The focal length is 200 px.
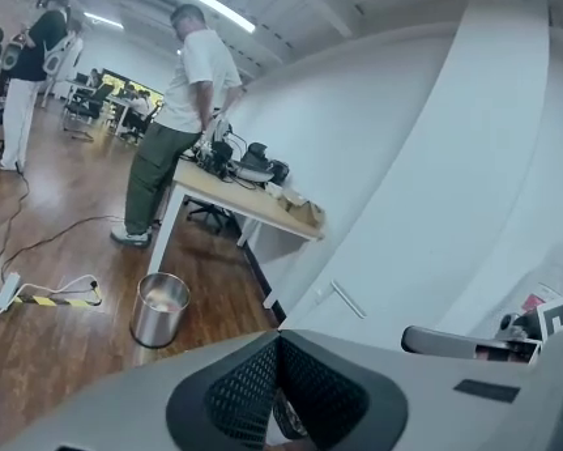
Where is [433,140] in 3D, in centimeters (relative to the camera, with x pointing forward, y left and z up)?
(70.8, -67.0, 37.8)

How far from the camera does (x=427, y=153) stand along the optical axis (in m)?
0.719

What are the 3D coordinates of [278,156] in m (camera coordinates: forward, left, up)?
(2.248, 0.032, 0.817)

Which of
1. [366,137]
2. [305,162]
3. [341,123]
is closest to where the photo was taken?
[366,137]

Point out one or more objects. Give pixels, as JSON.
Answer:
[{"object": "trash can", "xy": [160, 309]}]

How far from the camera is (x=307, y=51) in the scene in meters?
2.520

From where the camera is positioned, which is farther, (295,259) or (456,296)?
(295,259)

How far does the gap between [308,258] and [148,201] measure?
1.234 metres

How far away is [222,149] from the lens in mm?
1142

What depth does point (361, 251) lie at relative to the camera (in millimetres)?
854

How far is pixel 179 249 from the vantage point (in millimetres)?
1610

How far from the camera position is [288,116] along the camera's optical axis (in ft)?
7.911

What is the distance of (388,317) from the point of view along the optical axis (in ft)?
2.199

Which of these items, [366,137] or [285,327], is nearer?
[285,327]

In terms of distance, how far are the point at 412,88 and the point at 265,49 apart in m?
3.007

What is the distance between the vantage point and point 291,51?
2943 millimetres

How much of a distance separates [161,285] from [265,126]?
277.5cm

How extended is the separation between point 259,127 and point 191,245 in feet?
7.651
